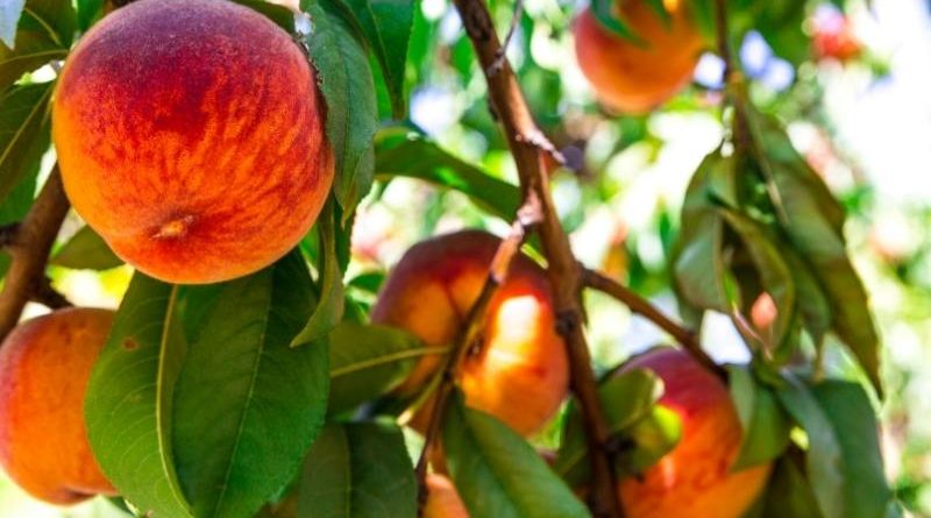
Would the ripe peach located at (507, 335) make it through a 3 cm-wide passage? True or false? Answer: false
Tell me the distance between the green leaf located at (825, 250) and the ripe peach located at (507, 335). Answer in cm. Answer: I get 12.8 cm.
